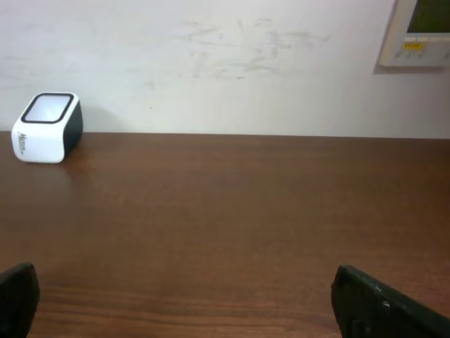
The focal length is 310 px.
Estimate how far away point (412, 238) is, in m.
0.360
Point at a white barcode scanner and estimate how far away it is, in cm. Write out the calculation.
Location: (48, 127)
Endpoints: (13, 128), (82, 128)
Apparent size = 82 - 13 = 69 px
Real size ≈ 11.7 cm
Distance from the camera = focal length · real size / apparent size = 310 · 11.7 / 69 = 52.6 cm
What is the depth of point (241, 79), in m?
0.575
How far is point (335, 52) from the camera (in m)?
0.543
